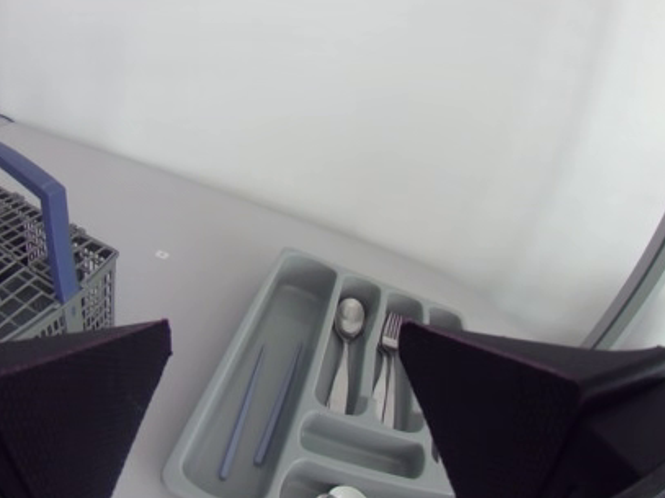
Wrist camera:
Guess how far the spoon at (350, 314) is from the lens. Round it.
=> Depth: 0.50m.
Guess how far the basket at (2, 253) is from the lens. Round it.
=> Depth: 0.22m.
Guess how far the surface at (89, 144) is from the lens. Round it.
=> Depth: 0.72m.
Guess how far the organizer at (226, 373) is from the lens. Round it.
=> Depth: 0.32m.
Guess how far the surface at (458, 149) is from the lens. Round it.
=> Depth: 0.67m.
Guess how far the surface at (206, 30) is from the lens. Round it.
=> Depth: 0.59m.
